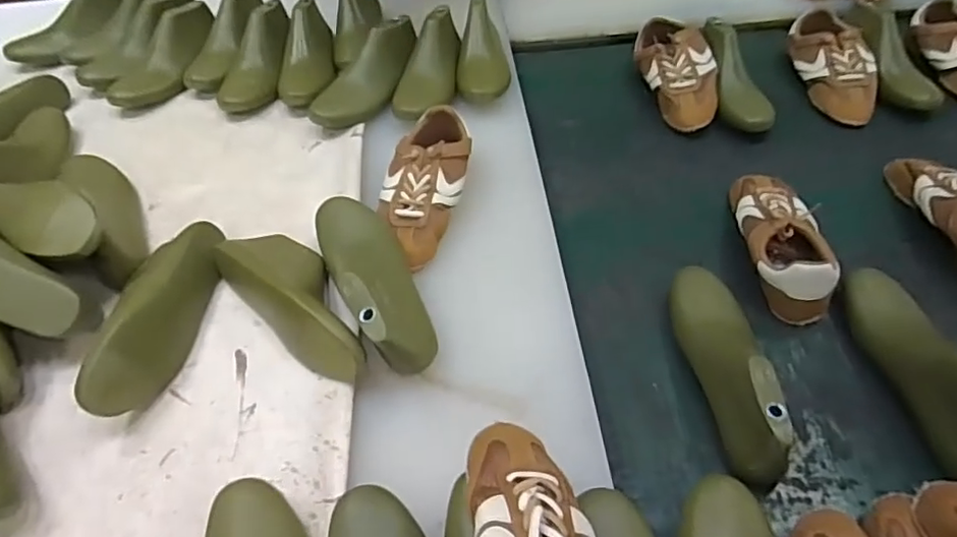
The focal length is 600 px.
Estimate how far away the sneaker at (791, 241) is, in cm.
70.2
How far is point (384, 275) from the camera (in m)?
0.590
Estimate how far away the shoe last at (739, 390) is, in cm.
58.3
